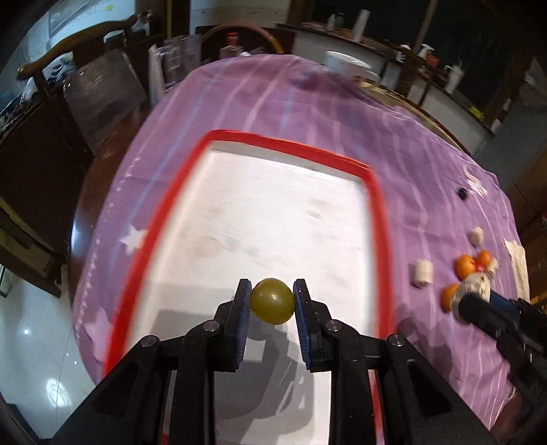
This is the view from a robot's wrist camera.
The real-world width of the green fruit is close to 0.027 m.
Between the green fruit and the red-rimmed tray, the greater distance from the camera belongs to the red-rimmed tray.
